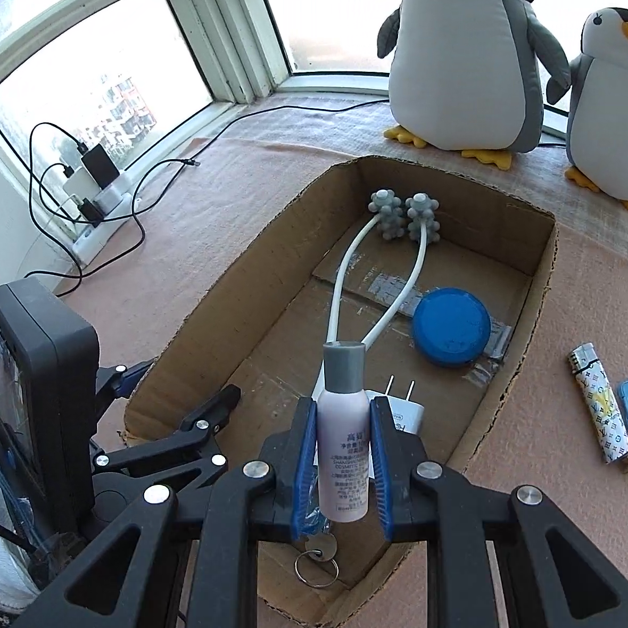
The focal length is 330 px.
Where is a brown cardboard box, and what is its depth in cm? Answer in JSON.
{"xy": [256, 333], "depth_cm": 23.4}
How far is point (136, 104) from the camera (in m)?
0.39
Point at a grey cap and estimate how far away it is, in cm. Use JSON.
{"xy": [341, 357], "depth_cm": 11.8}
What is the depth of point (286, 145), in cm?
37.6
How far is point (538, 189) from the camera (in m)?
0.27
